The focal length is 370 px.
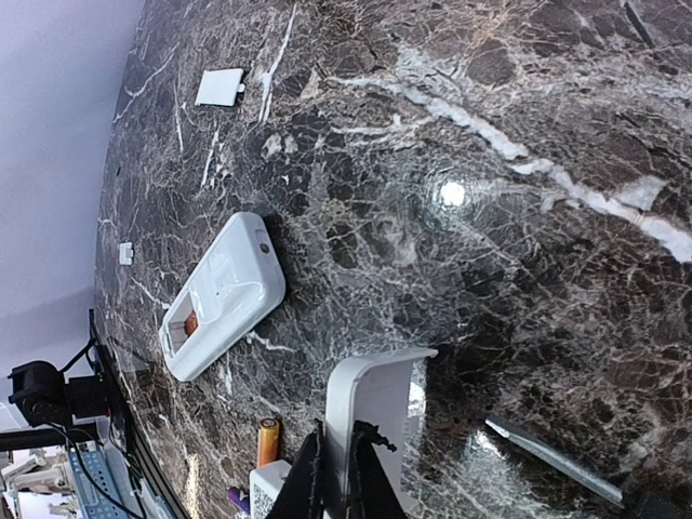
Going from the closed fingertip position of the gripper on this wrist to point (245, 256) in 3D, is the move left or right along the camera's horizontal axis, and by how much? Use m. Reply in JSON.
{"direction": "left", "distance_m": 0.039}

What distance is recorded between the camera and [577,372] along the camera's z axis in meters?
0.081

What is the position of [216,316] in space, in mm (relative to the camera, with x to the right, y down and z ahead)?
(-58, 27, 172)

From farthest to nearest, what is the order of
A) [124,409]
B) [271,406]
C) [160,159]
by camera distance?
[124,409] > [160,159] > [271,406]

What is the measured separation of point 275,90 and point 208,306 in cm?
11.5

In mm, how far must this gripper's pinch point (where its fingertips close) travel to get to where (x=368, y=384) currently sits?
20

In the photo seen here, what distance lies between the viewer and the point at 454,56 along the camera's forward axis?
0.107 m

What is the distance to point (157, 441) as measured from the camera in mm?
319

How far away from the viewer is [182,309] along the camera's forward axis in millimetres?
206

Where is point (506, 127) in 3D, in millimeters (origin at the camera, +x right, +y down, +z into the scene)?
(50, -39, 96)

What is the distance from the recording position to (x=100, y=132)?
1.660 feet

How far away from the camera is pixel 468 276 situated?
0.106 metres

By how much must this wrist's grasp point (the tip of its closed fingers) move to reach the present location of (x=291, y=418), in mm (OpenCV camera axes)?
(-21, 23, 71)

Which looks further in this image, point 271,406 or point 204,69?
point 204,69

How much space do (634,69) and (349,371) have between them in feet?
0.365

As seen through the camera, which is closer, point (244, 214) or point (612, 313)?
point (612, 313)

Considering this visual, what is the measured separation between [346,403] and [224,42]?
0.805 feet

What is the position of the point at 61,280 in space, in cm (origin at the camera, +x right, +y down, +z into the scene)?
(-48.7, 3.6, 53.2)

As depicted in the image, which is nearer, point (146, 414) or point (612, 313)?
point (612, 313)

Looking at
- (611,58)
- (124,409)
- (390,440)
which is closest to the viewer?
(611,58)

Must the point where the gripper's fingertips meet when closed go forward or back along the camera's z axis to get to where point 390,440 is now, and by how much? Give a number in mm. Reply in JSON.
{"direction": "forward", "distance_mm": 21}

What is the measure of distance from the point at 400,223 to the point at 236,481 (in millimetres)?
196

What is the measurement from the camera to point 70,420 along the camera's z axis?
15.23 inches

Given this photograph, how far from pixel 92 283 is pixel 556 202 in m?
0.696

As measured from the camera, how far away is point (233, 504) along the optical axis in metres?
0.211

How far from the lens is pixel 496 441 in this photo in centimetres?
9.6

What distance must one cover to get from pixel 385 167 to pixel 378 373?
0.070m
